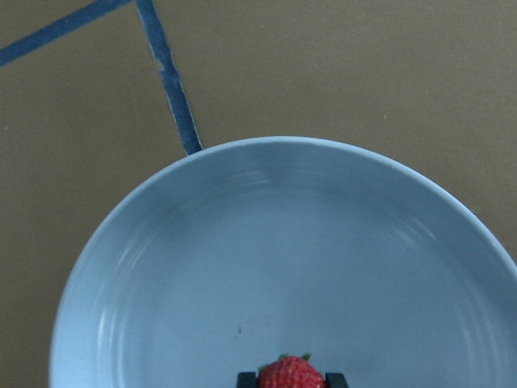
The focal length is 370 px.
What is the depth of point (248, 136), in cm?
18.1
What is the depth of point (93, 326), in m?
0.172
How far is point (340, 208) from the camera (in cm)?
16.4
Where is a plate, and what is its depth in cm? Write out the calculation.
Location: (262, 248)
Edges: (283, 137), (283, 352)
Span in pixels = 352 - 137 = 215 px
Actual span ≈ 9.6 cm
Distance = focal length × actual span / span in pixels = 370 × 9.6 / 215 = 16.5 cm
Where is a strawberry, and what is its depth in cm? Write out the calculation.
Location: (289, 372)
Edges: (259, 371), (316, 371)
Span in pixels = 316 - 259 = 57 px
Actual span ≈ 2.2 cm
Distance = focal length × actual span / span in pixels = 370 × 2.2 / 57 = 14.3 cm
